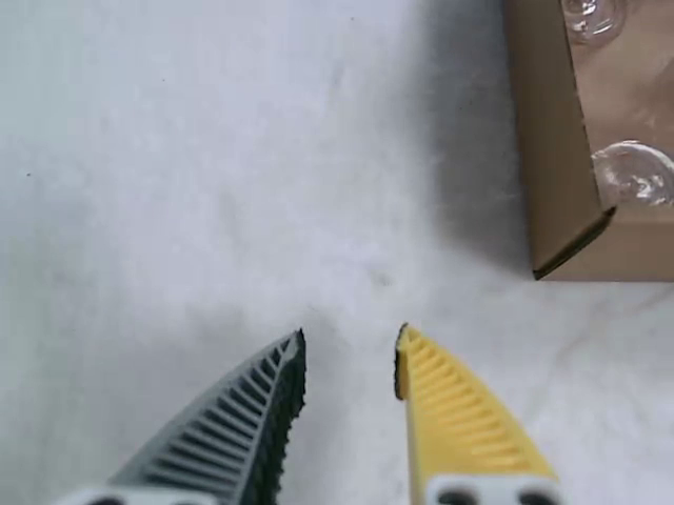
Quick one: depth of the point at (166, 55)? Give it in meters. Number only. 0.17
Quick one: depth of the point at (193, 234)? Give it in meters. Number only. 0.16
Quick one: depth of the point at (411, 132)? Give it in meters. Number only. 0.16
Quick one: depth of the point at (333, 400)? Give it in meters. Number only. 0.15
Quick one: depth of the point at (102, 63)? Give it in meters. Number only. 0.17
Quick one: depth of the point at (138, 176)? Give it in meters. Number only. 0.16
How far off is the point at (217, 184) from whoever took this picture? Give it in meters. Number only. 0.16
